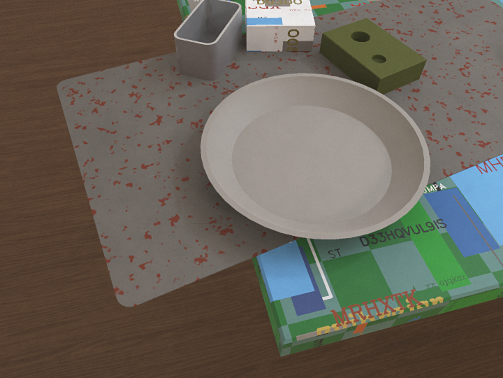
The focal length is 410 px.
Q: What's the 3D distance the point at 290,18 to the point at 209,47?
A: about 10 centimeters
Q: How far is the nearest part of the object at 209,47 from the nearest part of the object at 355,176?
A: about 5 centimeters
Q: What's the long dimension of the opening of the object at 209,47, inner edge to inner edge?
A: about 8 centimeters
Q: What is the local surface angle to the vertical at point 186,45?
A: about 0 deg
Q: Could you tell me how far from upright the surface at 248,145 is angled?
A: about 90 deg
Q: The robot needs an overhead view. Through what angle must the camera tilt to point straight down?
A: about 38 deg
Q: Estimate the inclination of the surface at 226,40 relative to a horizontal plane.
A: about 90 deg
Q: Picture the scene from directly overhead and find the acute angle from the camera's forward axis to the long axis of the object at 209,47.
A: about 18 deg
